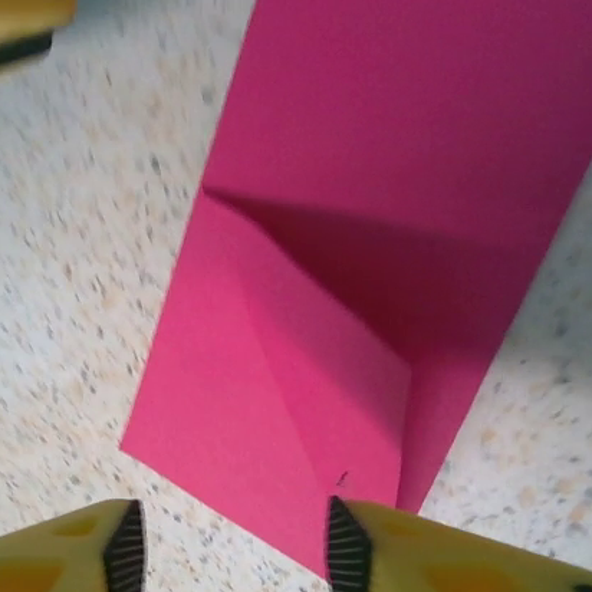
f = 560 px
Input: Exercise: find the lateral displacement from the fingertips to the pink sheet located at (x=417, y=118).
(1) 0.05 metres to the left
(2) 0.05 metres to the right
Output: 2
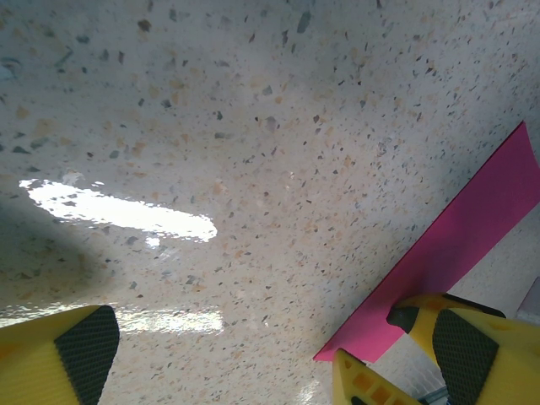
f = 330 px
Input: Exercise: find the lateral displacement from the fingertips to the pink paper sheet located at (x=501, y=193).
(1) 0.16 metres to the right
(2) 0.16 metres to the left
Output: 1
